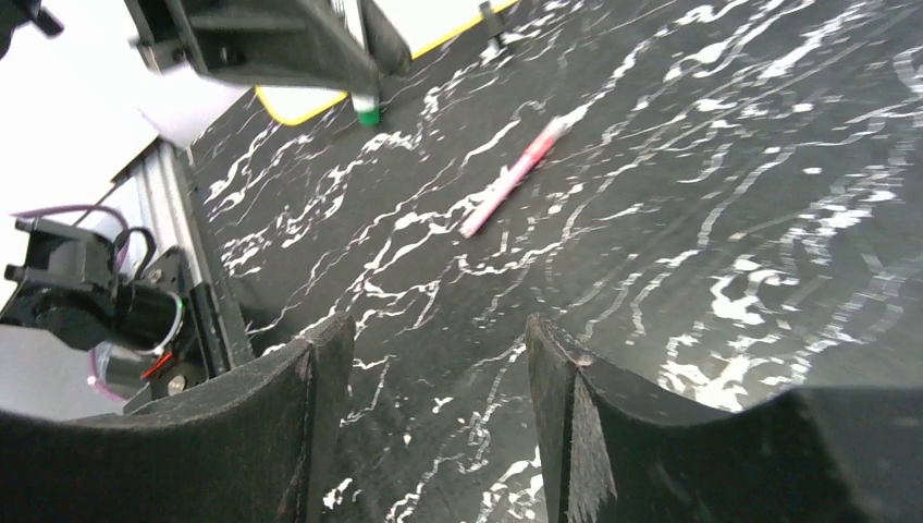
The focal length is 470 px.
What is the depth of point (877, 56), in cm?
30.1
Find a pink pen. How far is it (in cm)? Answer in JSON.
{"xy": [555, 128], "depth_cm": 37.3}
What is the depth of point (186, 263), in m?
0.518
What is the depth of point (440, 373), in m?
0.341
